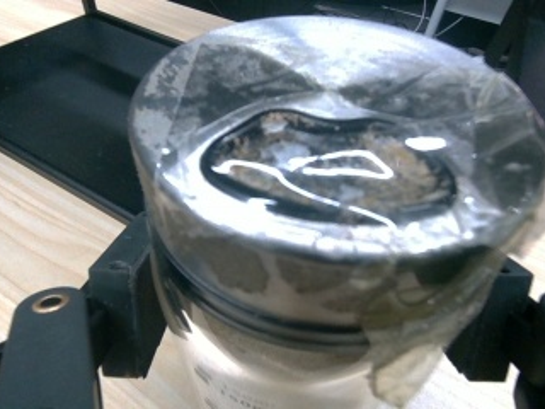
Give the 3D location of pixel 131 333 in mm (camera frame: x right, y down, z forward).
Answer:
(-28, 26, 72)

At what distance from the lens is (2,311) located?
0.17m

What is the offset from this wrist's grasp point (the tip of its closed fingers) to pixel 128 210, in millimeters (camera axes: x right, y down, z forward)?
(-89, -5, 102)

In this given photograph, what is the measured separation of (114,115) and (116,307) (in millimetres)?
237

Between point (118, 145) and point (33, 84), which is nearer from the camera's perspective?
point (118, 145)

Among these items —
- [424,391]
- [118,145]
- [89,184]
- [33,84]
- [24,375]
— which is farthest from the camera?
[33,84]

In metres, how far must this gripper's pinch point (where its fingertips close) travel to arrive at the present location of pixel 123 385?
0.11

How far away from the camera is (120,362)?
0.07m

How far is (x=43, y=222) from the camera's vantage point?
20.9cm

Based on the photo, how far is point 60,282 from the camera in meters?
0.19

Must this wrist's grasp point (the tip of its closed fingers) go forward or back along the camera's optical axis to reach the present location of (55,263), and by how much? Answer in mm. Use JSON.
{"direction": "forward", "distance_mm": 80}

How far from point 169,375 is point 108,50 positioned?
299mm

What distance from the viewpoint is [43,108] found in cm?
26.6

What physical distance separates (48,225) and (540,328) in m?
0.23

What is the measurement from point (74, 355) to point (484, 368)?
7.9 cm

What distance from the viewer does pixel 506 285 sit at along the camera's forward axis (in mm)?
73

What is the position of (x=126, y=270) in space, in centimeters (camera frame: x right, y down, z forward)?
(-2.8, 1.3, 7.0)

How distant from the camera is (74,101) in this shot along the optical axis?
0.28 metres

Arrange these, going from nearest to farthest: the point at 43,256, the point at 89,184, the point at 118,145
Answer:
the point at 43,256 < the point at 89,184 < the point at 118,145

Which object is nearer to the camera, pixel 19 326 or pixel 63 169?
pixel 19 326

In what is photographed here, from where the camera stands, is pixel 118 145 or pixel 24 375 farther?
pixel 118 145

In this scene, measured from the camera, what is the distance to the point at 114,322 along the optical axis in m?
0.07

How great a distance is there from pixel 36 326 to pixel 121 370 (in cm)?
2.2

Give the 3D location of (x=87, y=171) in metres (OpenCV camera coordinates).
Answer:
(-0.119, -0.021, 0.231)

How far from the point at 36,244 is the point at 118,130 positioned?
101 mm

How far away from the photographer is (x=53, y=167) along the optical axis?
0.23 meters

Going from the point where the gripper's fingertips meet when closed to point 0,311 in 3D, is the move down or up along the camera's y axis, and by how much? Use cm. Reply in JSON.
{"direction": "down", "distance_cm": 4.3}
